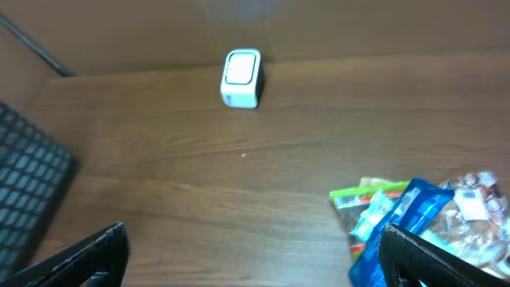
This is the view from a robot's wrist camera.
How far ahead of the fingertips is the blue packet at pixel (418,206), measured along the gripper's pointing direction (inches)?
8.7 inches
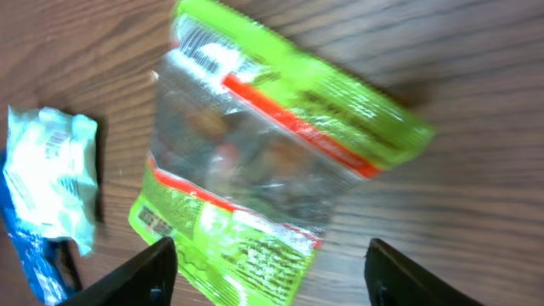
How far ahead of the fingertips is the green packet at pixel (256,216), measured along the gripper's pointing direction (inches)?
2.7 inches
